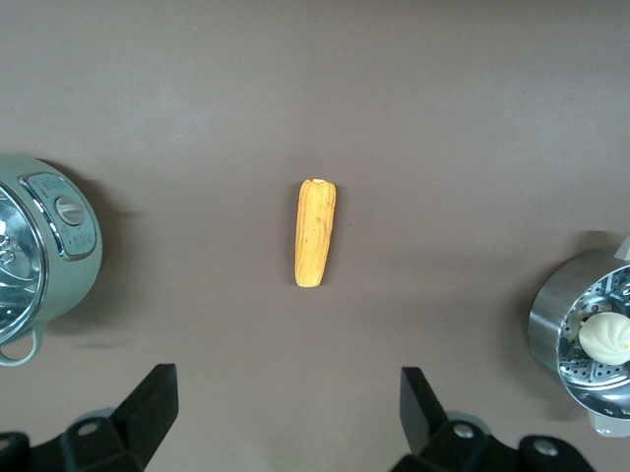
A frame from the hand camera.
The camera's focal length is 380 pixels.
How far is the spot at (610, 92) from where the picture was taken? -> about 531 mm
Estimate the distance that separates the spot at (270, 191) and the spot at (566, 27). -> about 467 mm
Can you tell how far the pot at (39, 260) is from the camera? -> about 453 mm
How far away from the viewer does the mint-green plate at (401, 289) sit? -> No mint-green plate in view, so I can't say.
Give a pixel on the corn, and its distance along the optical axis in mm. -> (315, 233), 531 mm
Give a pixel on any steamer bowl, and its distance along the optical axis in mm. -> (554, 310), 527 mm
